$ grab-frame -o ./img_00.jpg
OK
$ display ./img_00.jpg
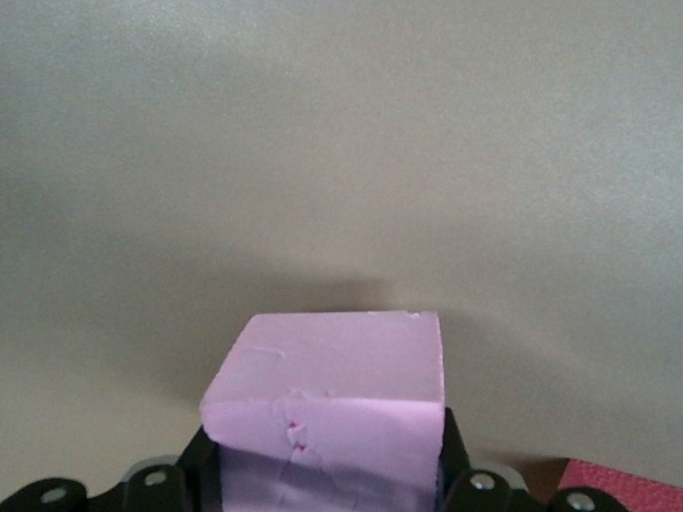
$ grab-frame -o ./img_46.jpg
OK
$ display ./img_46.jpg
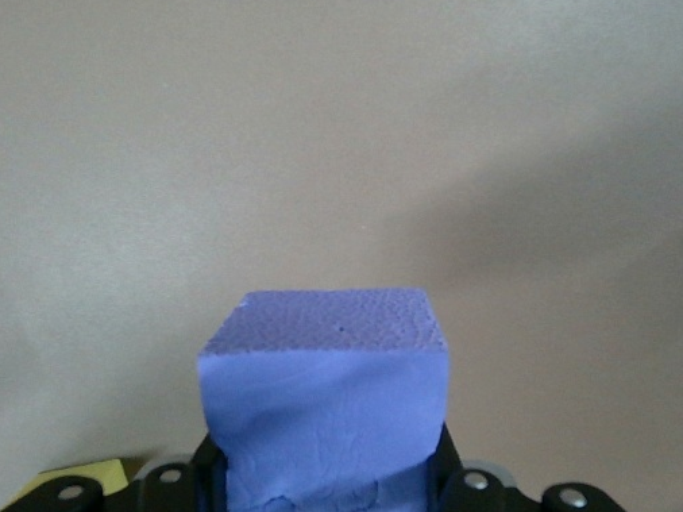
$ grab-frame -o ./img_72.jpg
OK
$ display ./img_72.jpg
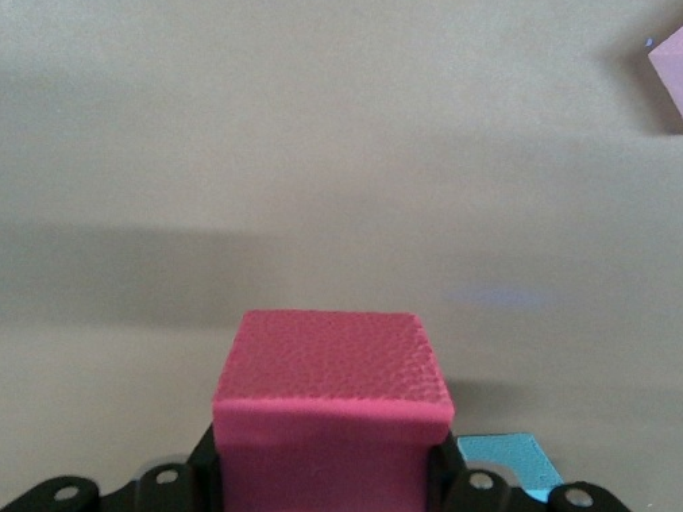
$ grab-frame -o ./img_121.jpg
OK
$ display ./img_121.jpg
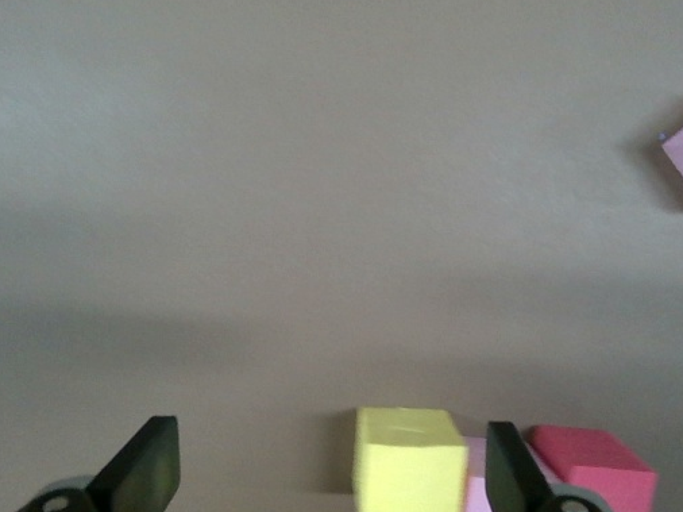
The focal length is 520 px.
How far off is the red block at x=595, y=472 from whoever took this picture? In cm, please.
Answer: In camera coordinates, the red block at x=595, y=472 has a depth of 33.4 cm.
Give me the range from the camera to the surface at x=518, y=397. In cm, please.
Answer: The z-distance from the camera to the surface at x=518, y=397 is 39.0 cm.
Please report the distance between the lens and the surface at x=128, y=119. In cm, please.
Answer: The range from the camera to the surface at x=128, y=119 is 35.6 cm.
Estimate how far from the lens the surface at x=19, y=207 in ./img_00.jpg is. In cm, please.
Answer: The surface at x=19, y=207 in ./img_00.jpg lies at roughly 21.9 cm from the camera.
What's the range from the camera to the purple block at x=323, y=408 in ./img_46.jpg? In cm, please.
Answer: The purple block at x=323, y=408 in ./img_46.jpg sits 12.5 cm from the camera.
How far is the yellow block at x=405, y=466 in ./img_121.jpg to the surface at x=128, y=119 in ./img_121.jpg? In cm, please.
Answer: From the yellow block at x=405, y=466 in ./img_121.jpg to the surface at x=128, y=119 in ./img_121.jpg it is 29.0 cm.
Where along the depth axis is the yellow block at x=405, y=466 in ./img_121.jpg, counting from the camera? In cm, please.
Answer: The depth of the yellow block at x=405, y=466 in ./img_121.jpg is 32.7 cm.
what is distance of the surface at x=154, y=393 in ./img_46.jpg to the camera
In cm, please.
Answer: The distance between the lens and the surface at x=154, y=393 in ./img_46.jpg is 34.7 cm.
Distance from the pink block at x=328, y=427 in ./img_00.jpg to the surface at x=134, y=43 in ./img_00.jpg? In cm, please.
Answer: Measured in 3D, the distance from the surface at x=134, y=43 in ./img_00.jpg to the pink block at x=328, y=427 in ./img_00.jpg is 16.0 cm.
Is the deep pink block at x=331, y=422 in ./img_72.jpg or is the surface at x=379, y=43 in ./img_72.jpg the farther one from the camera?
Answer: Of the pair the deep pink block at x=331, y=422 in ./img_72.jpg and the surface at x=379, y=43 in ./img_72.jpg, the one farther out is the surface at x=379, y=43 in ./img_72.jpg.
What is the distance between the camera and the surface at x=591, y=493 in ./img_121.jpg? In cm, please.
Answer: In camera coordinates, the surface at x=591, y=493 in ./img_121.jpg has a depth of 13.2 cm.
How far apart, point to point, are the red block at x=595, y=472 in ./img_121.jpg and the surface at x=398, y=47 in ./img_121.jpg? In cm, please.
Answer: The Euclidean distance from the red block at x=595, y=472 in ./img_121.jpg to the surface at x=398, y=47 in ./img_121.jpg measures 31.3 cm.
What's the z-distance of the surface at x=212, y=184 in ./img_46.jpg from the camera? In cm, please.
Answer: The z-distance from the camera to the surface at x=212, y=184 in ./img_46.jpg is 32.0 cm.
